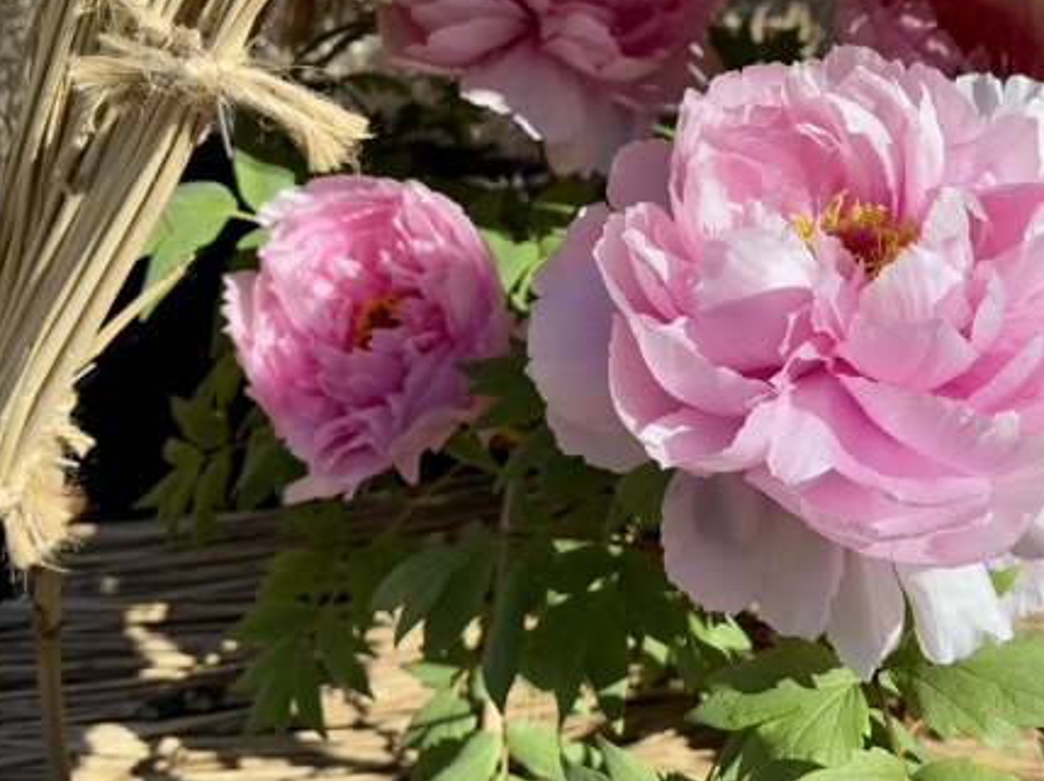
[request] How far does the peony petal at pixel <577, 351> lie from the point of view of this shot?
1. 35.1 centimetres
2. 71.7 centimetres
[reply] 2. 71.7 centimetres
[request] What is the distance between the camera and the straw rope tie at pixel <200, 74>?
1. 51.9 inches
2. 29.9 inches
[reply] 2. 29.9 inches
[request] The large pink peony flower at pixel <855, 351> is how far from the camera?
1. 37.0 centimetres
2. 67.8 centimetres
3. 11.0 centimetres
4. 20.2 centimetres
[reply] 2. 67.8 centimetres
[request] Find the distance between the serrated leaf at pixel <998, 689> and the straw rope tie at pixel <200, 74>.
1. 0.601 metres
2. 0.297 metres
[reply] 2. 0.297 metres
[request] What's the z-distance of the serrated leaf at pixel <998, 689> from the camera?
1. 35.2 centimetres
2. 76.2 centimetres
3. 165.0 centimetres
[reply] 2. 76.2 centimetres
